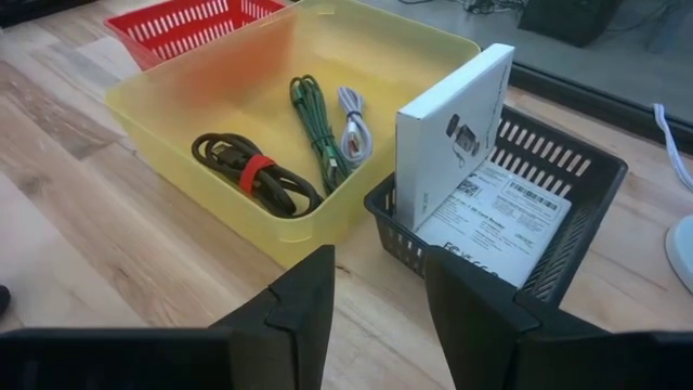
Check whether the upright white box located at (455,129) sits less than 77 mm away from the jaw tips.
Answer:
no
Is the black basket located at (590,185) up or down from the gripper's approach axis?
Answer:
For pointing at the black basket located at (590,185), the required vertical shift in the gripper's frame is down.
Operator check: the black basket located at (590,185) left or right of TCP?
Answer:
For the black basket located at (590,185), it's right.
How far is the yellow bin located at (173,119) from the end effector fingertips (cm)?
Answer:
About 25.8 cm from the yellow bin located at (173,119).
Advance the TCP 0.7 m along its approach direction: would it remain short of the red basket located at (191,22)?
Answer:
no
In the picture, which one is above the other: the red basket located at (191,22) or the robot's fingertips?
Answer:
In the picture, the red basket located at (191,22) is above the robot's fingertips.
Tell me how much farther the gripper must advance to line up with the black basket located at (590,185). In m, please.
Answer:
The black basket located at (590,185) is 0.143 m ahead.
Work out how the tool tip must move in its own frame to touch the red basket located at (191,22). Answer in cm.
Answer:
In the end effector's own frame, reaching the red basket located at (191,22) takes a move of 18.6 cm to the left, 10.2 cm up and 33.5 cm forward.
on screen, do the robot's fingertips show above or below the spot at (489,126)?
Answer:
The robot's fingertips appear below the spot at (489,126) in the picture.
